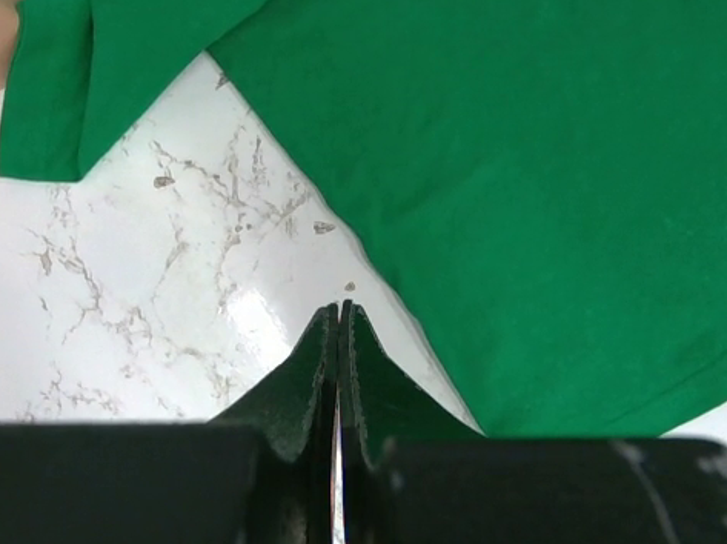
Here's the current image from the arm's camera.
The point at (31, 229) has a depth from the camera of 11.8 in.
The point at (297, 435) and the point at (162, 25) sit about 10.7 in from each other.
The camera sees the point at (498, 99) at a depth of 12.2 in.
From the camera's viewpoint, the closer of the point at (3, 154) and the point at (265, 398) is the point at (265, 398).
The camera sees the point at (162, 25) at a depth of 11.3 in.
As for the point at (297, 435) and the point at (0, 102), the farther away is the point at (0, 102).
